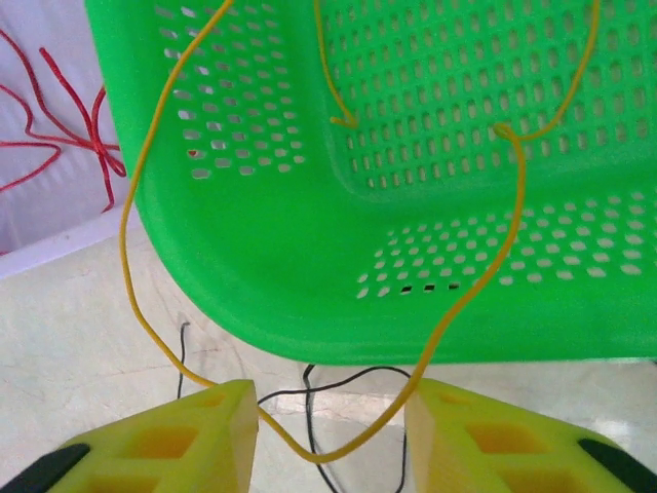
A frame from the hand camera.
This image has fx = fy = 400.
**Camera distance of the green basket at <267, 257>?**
around 0.151 m

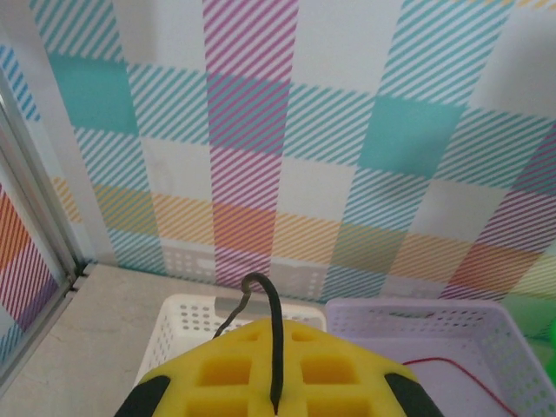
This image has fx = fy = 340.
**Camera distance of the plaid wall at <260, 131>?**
around 0.384 m

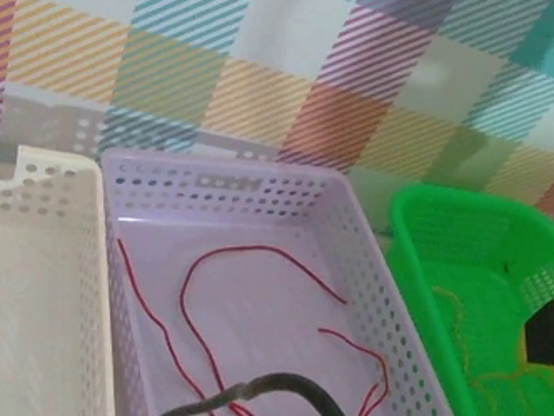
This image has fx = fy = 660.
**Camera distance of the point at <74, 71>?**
around 0.617 m

